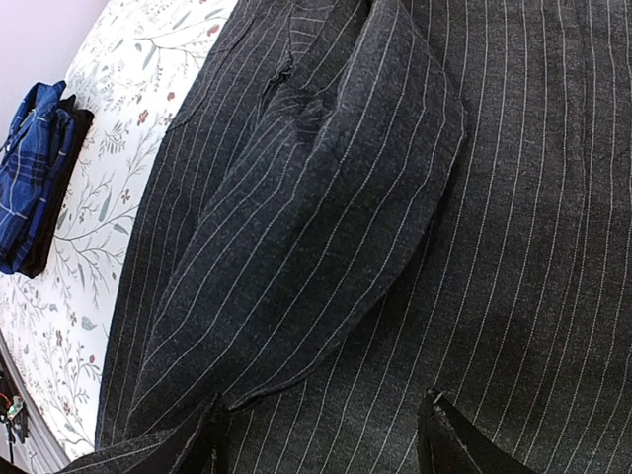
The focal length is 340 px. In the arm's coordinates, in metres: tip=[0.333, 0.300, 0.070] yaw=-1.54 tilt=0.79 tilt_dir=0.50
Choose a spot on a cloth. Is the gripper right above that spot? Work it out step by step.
Cloth: at (40, 133)
Spot straight below the gripper: (373, 376)
Gap right in the picture: about -0.342 m
Gap up in the picture: about 0.216 m
Picture right, in the arm's axes = (cos(yaw), sin(yaw)) = (cos(-1.54), sin(-1.54)) = (0.031, -1.000)
Picture up, in the arm's axes = (-sin(yaw), cos(yaw)) = (1.000, 0.031)
Move = gap right * picture right + gap up * picture up = -0.342 * (0.031, -1.000) + 0.216 * (1.000, 0.031) = (0.205, 0.349) m
Goal = tip + move = (0.333, 0.300) + (0.205, 0.349) = (0.538, 0.649) m
Distance to move = sqrt(0.205^2 + 0.349^2) = 0.405 m
Lined up (within 0.02 m)? 0.405 >= 0.02, so no
